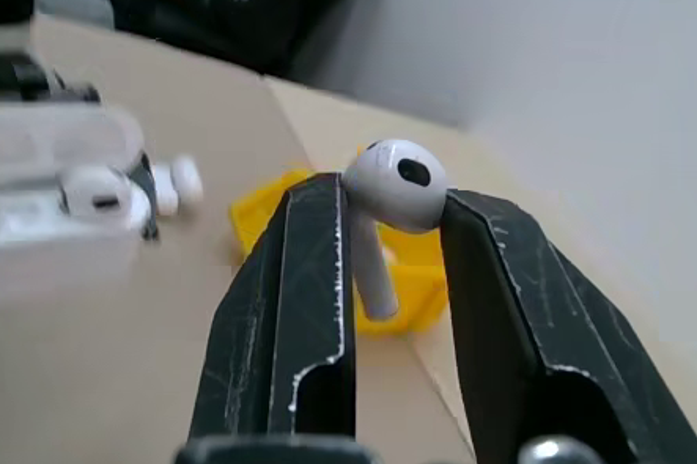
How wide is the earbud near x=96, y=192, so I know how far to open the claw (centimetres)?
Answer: 1.7
